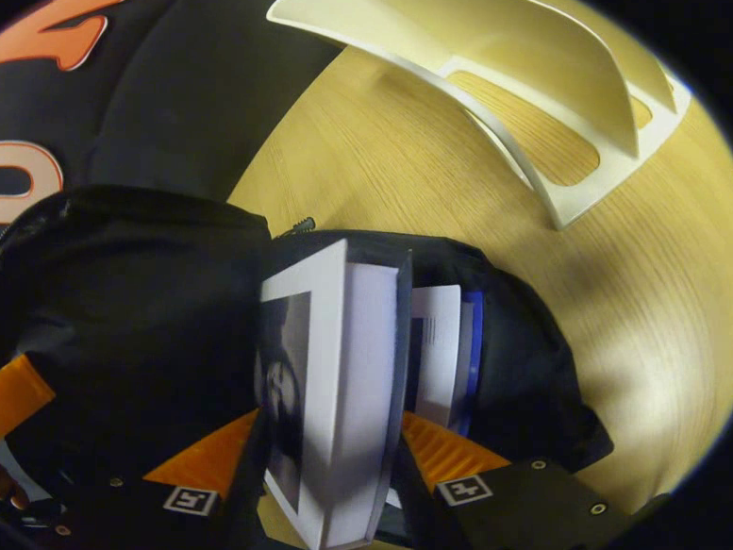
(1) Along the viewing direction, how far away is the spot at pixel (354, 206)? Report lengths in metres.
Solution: 0.288
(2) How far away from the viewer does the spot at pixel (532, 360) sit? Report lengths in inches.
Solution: 5.2
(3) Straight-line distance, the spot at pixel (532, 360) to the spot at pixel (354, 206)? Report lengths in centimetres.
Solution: 22.0
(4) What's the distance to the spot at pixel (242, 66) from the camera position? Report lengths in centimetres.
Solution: 34.2
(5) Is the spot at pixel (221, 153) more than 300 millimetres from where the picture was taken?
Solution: Yes.
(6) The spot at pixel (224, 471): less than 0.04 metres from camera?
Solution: No.
